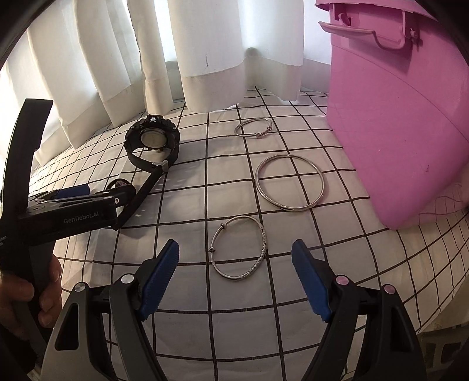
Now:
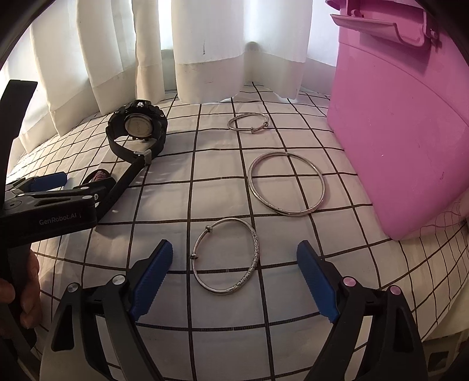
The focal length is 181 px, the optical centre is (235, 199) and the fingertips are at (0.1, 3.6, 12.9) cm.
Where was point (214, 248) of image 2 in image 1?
[229, 242]
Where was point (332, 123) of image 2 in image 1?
[331, 122]
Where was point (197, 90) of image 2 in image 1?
[203, 100]
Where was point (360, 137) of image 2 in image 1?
[355, 134]
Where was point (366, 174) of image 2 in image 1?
[363, 169]
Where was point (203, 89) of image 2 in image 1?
[209, 99]
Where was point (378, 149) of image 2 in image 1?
[371, 145]
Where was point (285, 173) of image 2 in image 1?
[288, 173]
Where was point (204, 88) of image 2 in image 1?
[210, 97]
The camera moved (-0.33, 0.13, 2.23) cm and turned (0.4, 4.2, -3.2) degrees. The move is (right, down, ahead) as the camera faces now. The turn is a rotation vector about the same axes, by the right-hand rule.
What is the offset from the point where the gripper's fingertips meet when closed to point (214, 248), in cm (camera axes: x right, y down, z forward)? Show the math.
Same point in image 1: (229, 242)
Lens distortion: small
Corrected for the turn = (229, 242) rotated by (-0.4, -4.2, 3.2) degrees = (213, 243)
Parallax in y = 243 - 248 = -5 px, too small to triangulate
Depth by eye: about 11.9 cm
Right of the camera = (x - centre x) * depth / focal length = (214 - 235) * 11.9 / 181 = -1.4 cm
Down from the camera = (y - centre y) * depth / focal length = (248 - 199) * 11.9 / 181 = 3.2 cm
From the fingertips = (right, down, depth) - fingertips = (-1.4, 3.2, 11.9) - (0.1, 3.6, 12.9) = (-1.5, -0.4, -1.0) cm
Between the fingers? yes
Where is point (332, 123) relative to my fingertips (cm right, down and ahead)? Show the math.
Same point in image 1: (331, 122)
Lens distortion: too large to triangulate
Depth by eye: about 19.9 cm
Right of the camera: about 12.8 cm
Down from the camera: about -10.1 cm
From the fingertips = (right, down, depth) - fingertips = (12.8, -10.1, 19.9) - (0.1, 3.6, 12.9) = (12.7, -13.7, 7.0) cm
Between the fingers? no
